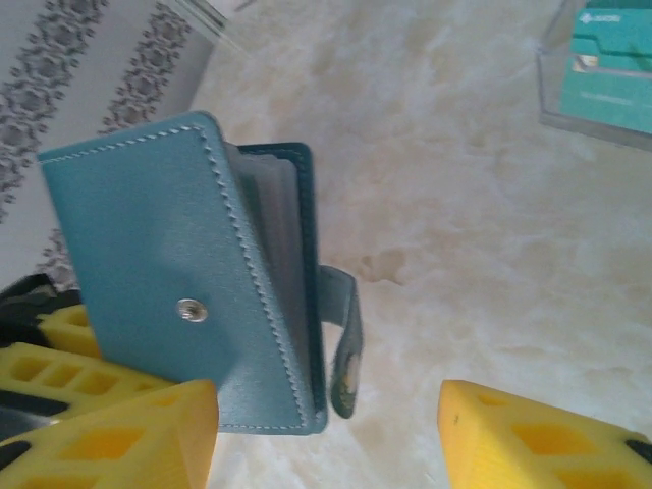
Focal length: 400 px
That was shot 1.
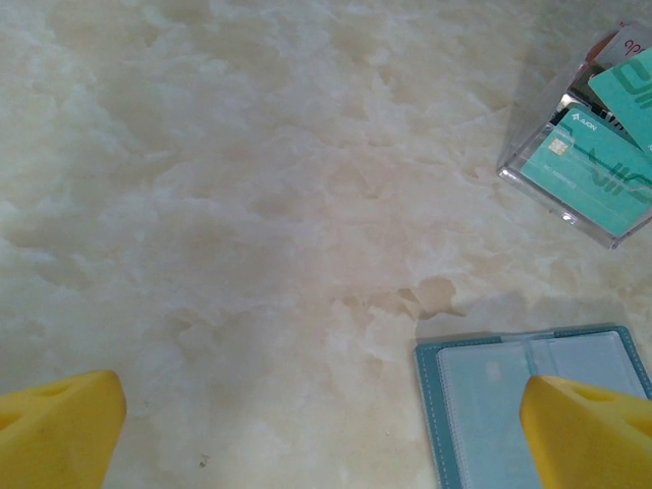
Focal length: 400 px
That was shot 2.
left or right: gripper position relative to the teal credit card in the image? left
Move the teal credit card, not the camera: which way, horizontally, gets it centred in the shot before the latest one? left
